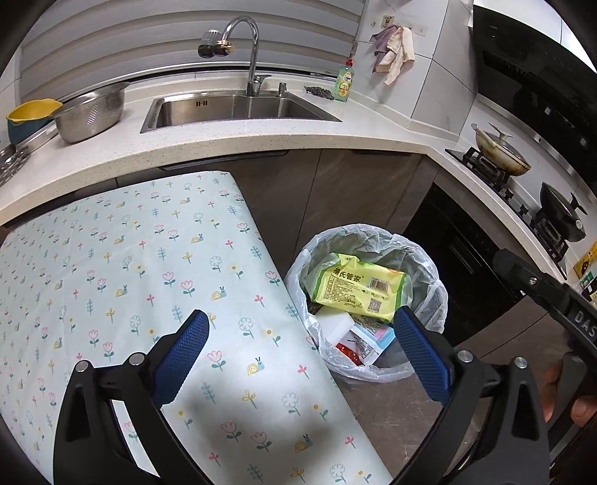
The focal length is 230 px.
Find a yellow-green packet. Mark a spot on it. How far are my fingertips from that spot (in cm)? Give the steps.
Where the fingertips would meet: at (299, 301), depth ≈ 13.1 cm
Yellow-green packet: at (345, 283), depth ≈ 36.6 cm
Forward = object depth - fingertip depth = 36.6 - 13.1 = 23.5 cm
Right of the fingertips ≈ 7.5 cm
Down from the fingertips ≈ 3.3 cm
Total distance = √(forward² + right² + down²) = √(23.5² + 7.5² + 3.3²) = 24.9 cm
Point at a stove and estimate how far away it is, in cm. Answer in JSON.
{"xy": [488, 165], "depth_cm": 75.8}
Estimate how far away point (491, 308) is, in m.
0.647
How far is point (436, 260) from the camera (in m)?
0.879
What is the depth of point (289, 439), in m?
0.162
